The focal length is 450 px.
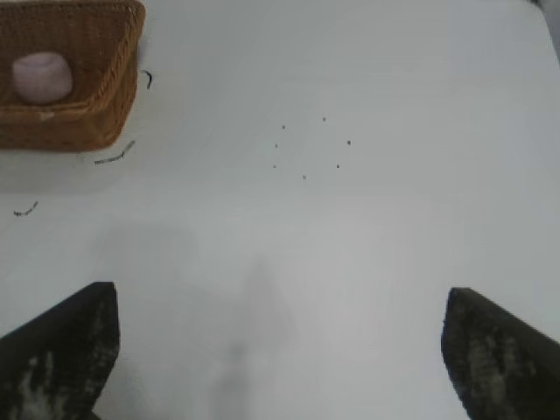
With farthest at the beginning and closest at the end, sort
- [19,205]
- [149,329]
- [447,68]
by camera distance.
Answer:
[447,68], [19,205], [149,329]

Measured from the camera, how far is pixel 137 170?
46.1 centimetres

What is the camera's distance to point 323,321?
353mm

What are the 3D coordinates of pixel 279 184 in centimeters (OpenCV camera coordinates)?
(-0.3, -1.6, 44.2)

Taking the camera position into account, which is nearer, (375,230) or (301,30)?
(375,230)

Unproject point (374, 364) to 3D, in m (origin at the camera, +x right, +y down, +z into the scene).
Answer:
(0.067, 0.121, 0.331)

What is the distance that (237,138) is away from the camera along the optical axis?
0.482 m

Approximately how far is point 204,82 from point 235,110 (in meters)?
0.066

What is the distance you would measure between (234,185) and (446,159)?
0.214m

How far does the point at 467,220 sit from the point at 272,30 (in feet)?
1.192

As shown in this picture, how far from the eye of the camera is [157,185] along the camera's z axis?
44.7 cm

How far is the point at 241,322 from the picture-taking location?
0.355m

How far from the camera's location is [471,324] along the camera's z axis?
0.353 ft

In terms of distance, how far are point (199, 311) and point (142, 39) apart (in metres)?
0.404

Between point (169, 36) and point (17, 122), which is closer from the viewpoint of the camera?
point (17, 122)

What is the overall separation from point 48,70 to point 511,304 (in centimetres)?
49.5

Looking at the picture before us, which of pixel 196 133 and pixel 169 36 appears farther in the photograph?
pixel 169 36

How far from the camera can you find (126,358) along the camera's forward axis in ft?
1.117

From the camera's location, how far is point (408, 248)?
392mm

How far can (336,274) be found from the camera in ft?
1.242

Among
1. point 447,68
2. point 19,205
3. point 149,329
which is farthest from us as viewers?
point 447,68

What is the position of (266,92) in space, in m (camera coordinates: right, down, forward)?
(-0.019, -0.127, 0.528)

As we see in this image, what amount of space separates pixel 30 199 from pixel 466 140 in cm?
44.2
